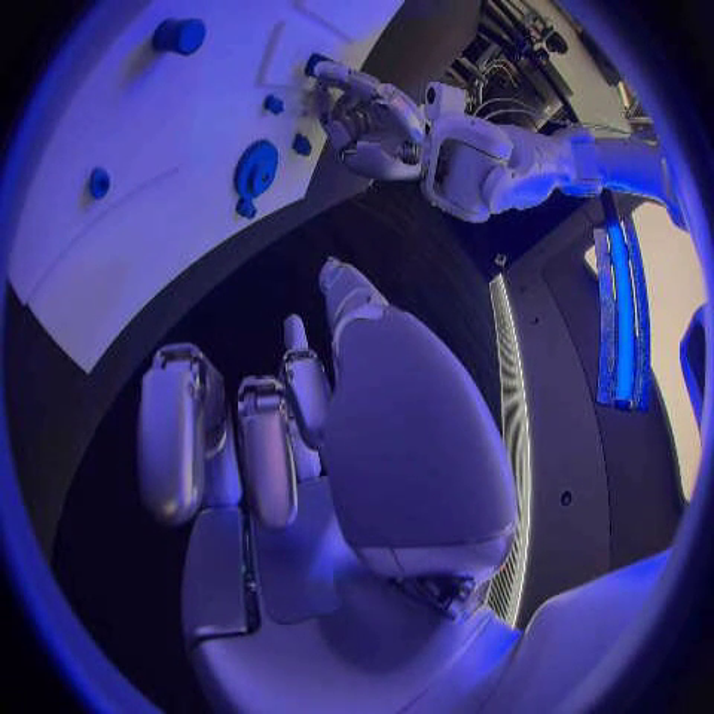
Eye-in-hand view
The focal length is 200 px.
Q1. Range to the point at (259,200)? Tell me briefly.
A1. That's 23.0 centimetres.

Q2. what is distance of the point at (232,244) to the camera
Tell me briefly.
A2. The point at (232,244) sits about 25.7 centimetres away.

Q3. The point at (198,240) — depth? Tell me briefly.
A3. The camera is 17.5 centimetres from the point at (198,240).

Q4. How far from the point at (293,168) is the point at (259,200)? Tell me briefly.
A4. Straight line: 6.7 centimetres.

